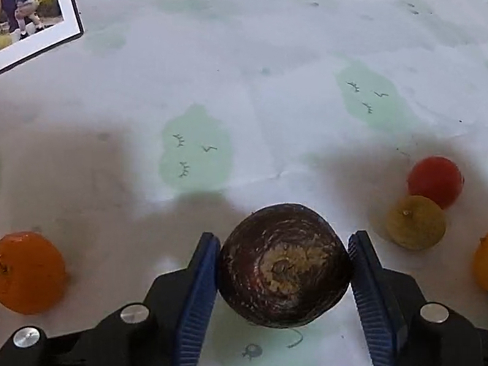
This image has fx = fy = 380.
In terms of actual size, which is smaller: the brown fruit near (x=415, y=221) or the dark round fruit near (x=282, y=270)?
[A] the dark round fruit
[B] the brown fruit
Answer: [B] the brown fruit
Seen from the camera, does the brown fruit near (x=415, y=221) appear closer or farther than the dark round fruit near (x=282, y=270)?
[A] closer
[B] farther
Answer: [B] farther
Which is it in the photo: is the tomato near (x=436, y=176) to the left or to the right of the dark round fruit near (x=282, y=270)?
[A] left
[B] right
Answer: [B] right
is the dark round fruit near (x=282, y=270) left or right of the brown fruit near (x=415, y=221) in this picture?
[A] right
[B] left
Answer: [B] left
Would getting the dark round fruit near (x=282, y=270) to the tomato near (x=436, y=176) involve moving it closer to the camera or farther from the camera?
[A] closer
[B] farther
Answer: [B] farther
